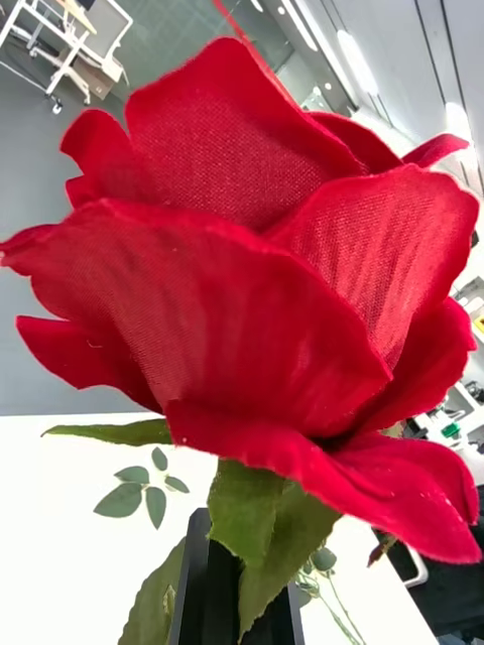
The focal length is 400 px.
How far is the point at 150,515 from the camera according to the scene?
1.772 feet

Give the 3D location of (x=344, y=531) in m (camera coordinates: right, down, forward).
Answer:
(0.198, 0.397, 0.745)

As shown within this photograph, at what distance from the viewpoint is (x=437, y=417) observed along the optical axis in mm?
2720

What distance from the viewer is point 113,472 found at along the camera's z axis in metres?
0.55

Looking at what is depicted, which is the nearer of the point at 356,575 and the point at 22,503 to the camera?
the point at 22,503

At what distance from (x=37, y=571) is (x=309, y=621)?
434mm

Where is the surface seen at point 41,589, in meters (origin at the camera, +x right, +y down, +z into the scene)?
(-0.199, 0.268, 0.393)

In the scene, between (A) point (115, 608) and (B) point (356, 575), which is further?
(B) point (356, 575)

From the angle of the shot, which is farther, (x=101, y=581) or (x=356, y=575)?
(x=356, y=575)

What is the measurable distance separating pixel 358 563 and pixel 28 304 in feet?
5.72

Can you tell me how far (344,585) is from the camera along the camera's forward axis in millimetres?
710

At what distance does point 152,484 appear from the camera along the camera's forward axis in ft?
1.89

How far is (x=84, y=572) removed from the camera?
1.416ft

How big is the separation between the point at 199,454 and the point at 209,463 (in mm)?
24

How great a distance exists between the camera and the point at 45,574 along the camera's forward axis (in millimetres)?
403

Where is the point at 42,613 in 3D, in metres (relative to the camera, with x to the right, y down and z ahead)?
(-0.192, 0.283, 0.381)

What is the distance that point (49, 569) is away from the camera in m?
0.41

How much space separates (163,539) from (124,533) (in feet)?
0.20

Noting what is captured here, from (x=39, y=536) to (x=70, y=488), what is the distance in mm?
68

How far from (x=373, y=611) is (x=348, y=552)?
0.10 m

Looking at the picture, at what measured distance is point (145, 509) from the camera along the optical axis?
54.3 centimetres
